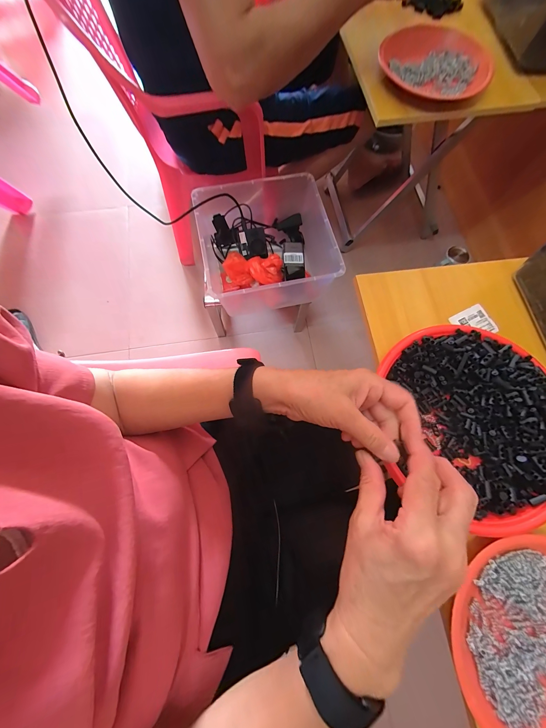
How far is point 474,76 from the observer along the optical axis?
0.498 m

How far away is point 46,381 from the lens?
9.08 inches

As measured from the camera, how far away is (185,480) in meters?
0.305

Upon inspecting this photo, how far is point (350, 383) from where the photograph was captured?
0.794ft

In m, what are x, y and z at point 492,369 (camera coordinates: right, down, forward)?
(0.270, 0.006, 0.331)

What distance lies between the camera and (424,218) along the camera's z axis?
990 millimetres

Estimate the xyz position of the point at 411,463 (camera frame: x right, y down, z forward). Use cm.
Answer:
(10.8, 7.8, 21.0)

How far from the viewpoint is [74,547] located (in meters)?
0.178

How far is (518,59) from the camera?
1.624 ft

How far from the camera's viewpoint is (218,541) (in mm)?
296

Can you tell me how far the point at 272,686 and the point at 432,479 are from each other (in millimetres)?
198

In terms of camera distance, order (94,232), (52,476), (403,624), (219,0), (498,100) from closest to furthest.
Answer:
(403,624) < (52,476) < (219,0) < (498,100) < (94,232)

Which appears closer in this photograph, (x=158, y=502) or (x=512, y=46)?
(x=158, y=502)

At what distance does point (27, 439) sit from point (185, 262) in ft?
3.053

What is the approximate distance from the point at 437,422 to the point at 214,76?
65.9cm

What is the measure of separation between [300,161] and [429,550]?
0.901m

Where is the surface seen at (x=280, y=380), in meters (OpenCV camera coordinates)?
(0.007, 0.015, 0.249)

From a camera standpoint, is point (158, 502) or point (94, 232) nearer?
point (158, 502)

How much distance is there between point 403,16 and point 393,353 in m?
0.791

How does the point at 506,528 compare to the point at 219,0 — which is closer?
the point at 506,528

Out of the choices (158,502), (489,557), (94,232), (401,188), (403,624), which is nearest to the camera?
(403,624)

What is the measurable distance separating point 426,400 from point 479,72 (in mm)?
630

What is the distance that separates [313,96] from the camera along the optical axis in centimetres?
65.8
